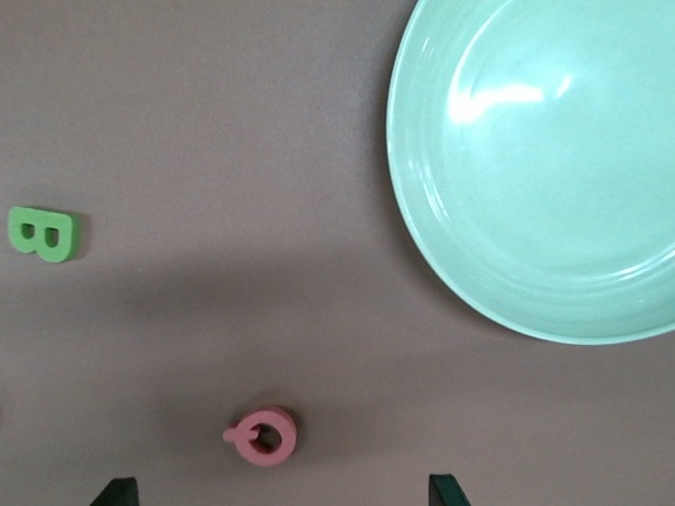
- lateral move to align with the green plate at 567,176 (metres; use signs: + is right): 0.13
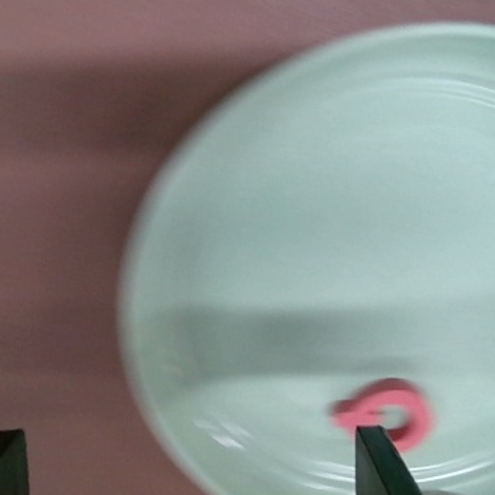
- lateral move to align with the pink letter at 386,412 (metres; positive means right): 0.07
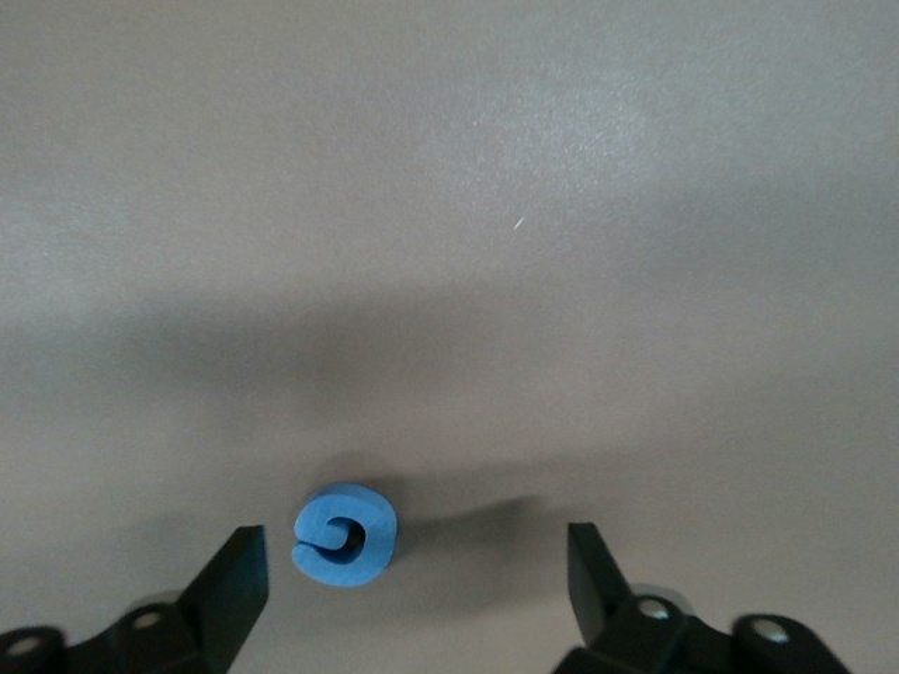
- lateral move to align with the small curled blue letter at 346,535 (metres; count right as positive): -0.02
